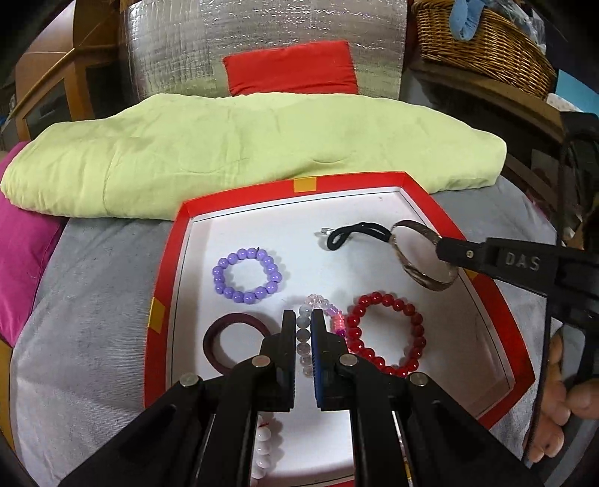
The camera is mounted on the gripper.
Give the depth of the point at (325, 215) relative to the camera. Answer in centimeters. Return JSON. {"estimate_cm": 23.3}
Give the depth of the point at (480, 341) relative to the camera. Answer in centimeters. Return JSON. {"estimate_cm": 13.6}
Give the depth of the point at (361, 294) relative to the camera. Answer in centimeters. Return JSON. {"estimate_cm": 17.2}
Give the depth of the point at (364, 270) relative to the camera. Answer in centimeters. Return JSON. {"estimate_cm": 18.7}
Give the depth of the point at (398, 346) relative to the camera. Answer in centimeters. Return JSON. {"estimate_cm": 14.2}
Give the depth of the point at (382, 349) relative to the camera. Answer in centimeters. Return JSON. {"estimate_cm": 14.2}
